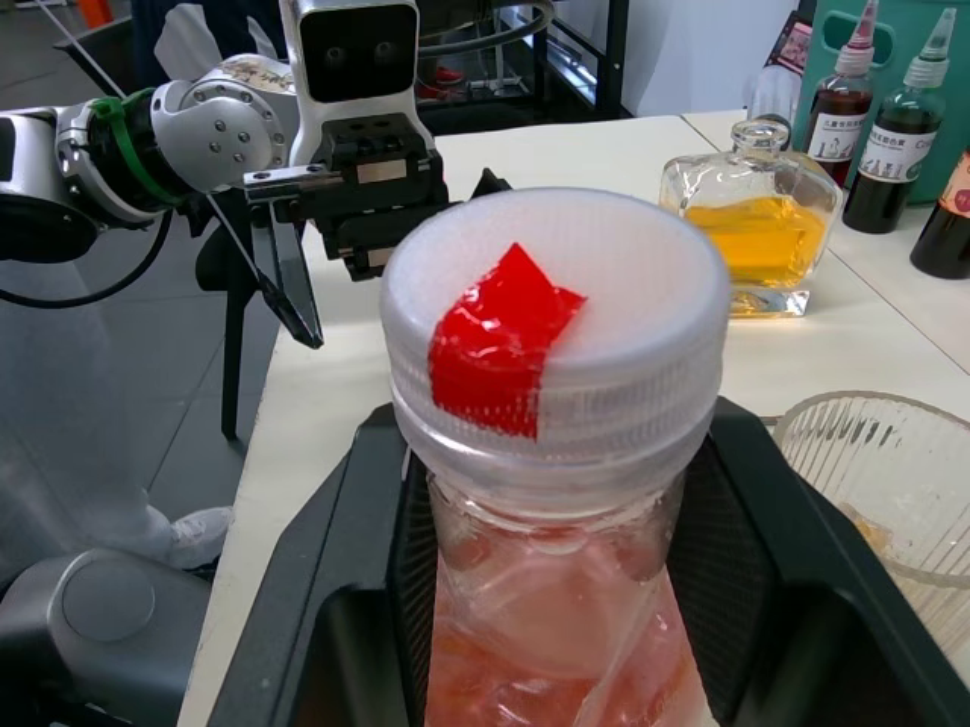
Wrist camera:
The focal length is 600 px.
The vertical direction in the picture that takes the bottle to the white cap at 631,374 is down.
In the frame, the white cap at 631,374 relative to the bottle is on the left.
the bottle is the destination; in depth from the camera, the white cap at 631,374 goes farther
